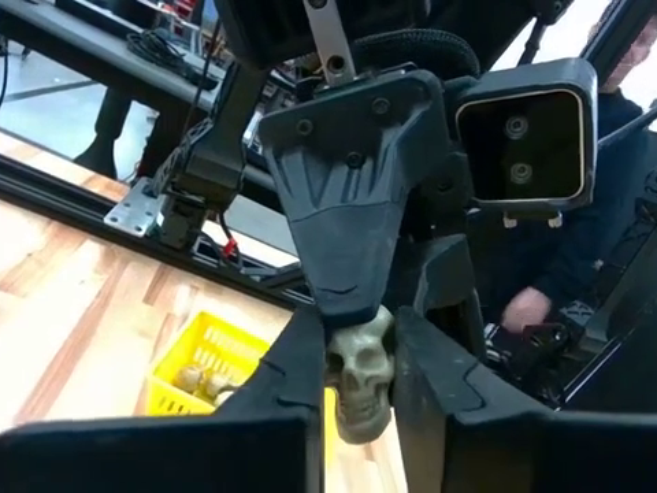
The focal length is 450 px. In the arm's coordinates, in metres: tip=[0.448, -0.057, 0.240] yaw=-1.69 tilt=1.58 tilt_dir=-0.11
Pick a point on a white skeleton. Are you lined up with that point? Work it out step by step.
White skeleton: at (370, 389)
Where the gripper would land if it went straight down: (358, 327)
Gap right in the image ≈ 0.002 m
Gap up in the image ≈ -0.020 m
Image right, in the arm's axes = (cos(yaw), sin(yaw)) = (cos(-1.69), sin(-1.69)) = (-0.119, -0.993)
Image up, in the arm's axes = (-sin(yaw), cos(yaw)) = (0.993, -0.119)
Move = gap right × image right + gap up × image up = 0.002 × (-0.119, -0.993) + (-0.020) × (0.993, -0.119) = (-0.020, 0.000) m
New position = tip + move = (0.448, -0.057) + (-0.020, 0.000) = (0.428, -0.057) m
Distance to move = √((-0.020)² + 0.000²) = 0.02000 m
Lined up (within 0.02 m)? 0.02000 ≥ 0.02, so no
